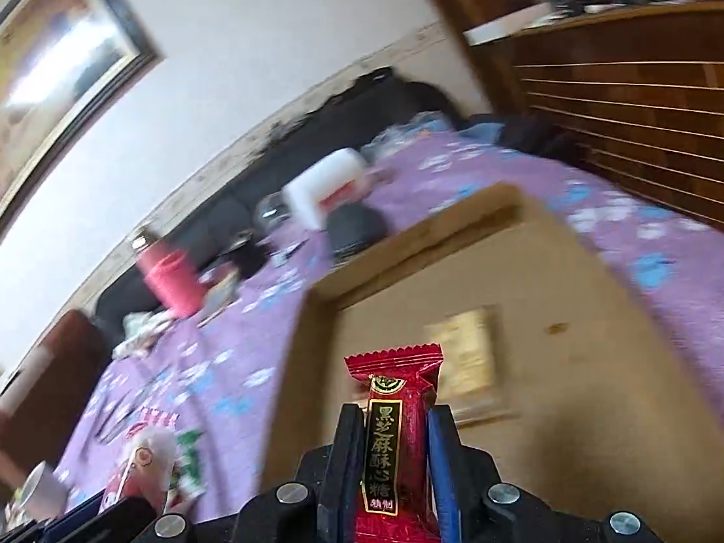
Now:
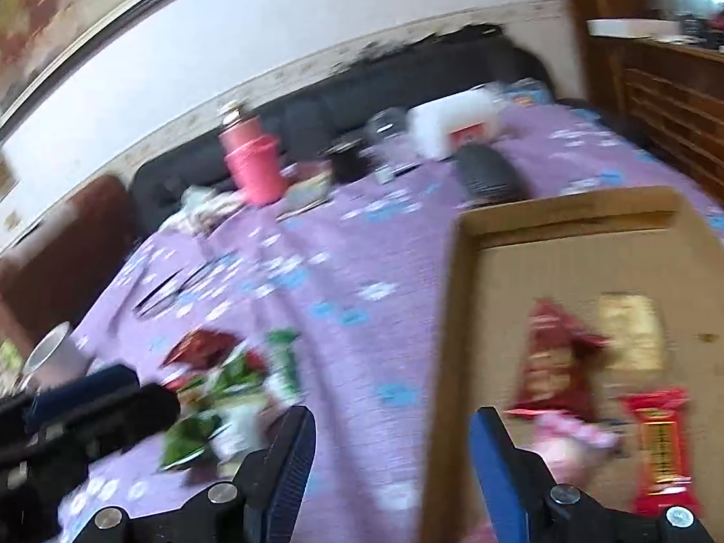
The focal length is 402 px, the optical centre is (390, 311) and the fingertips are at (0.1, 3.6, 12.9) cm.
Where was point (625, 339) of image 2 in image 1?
[452, 363]
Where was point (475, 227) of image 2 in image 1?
[328, 292]
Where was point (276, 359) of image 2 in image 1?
[183, 459]
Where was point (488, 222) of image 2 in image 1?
[338, 283]
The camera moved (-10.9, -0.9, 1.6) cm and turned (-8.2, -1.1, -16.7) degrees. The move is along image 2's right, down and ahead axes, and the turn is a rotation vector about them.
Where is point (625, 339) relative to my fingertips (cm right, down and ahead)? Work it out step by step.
Same point in image 1: (452, 363)
Lens distortion: too large to triangulate
Depth ≈ 21.5 cm
Right of the camera ≈ 14.3 cm
Down from the camera ≈ 1.7 cm
Offset = (right, down, depth) - fingertips = (14.3, 1.7, 21.5) - (0.1, 3.6, 12.9) = (14.2, -1.9, 8.6) cm
Between the fingers? no
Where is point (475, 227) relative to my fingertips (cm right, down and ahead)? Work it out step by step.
Same point in image 1: (328, 292)
Lens distortion: small
Corrected for the turn = (328, 292) rotated by (8.2, 1.1, 16.7) degrees = (351, 218)
Shift in x = 351 - 475 = -124 px
Pixels from centre = 351 - 390 = -39 px
Depth = (focal length * move right - pixels from centre * move ahead) / shift = (402 * (-10.9) - (-39) * 1.6) / (-124) = (-4381.8 - (-62.4)) / (-124) = -4319.4 / (-124) = 34.8 cm
Right of the camera ≈ 7.6 cm
Down from the camera ≈ -7.5 cm
Offset = (right, down, depth) - fingertips = (7.6, -7.5, 34.8) - (0.1, 3.6, 12.9) = (7.5, -11.1, 21.9) cm
Between the fingers? no
